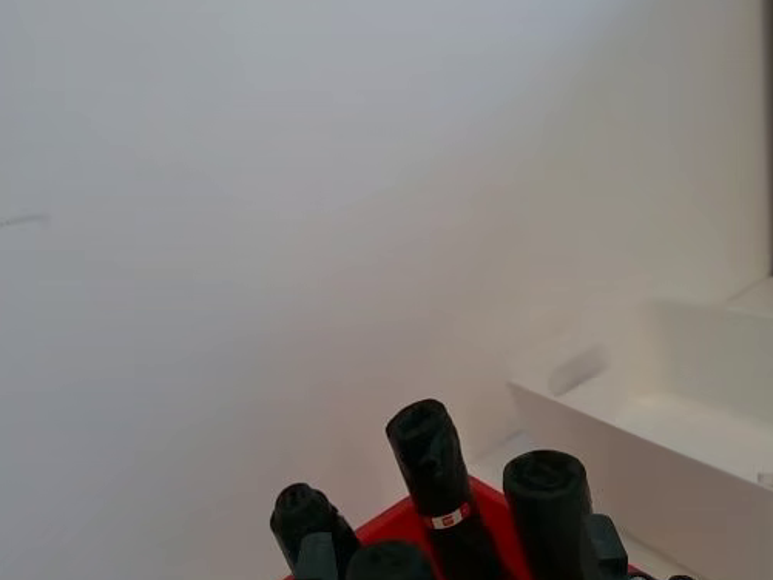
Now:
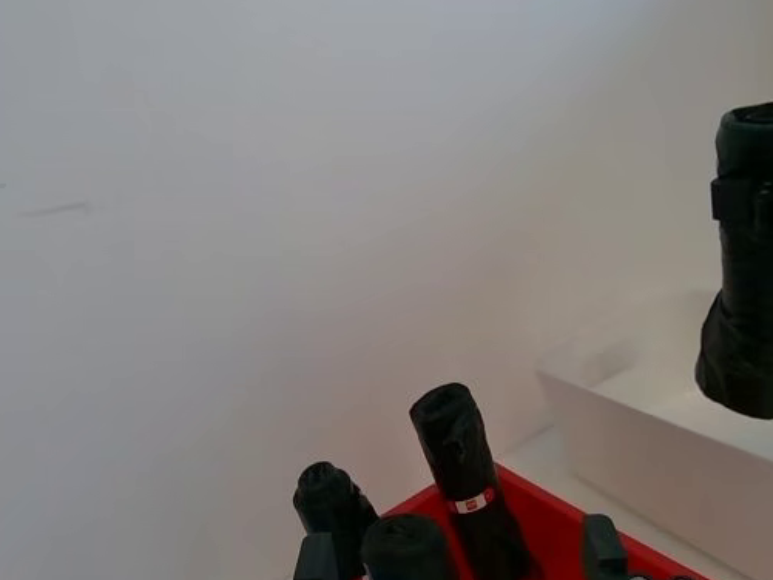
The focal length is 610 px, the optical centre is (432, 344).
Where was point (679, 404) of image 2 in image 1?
[641, 410]
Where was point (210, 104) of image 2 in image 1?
[176, 113]
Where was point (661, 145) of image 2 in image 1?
[624, 156]
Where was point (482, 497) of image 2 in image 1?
[458, 512]
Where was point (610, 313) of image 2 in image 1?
[576, 321]
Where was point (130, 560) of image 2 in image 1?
out of view
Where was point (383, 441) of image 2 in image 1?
[354, 453]
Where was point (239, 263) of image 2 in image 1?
[208, 276]
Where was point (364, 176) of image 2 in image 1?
[335, 187]
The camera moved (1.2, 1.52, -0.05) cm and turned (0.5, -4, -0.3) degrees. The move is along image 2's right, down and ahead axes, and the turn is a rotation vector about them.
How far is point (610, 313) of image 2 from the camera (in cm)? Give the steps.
Match in image 1: (576, 321)
Lens distortion: small
With the camera's turn undone = (576, 321) rotated by (-0.5, 4, 0.3) degrees = (622, 327)
Disparity in y = 327 - 313 = 14 px
Pixels from centre = 327 - 344 = -17 px
Depth = (focal length · move down - pixels from centre · move ahead) / disparity = (610 · 1.52 - (-17) · (-0.05)) / 14 = (927.2 - 0.85) / 14 = 926.35 / 14 = 66.2 cm
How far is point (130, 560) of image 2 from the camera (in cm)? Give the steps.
Match in image 1: out of view, so can't triangulate
Estimated depth ≈ 46.5 cm
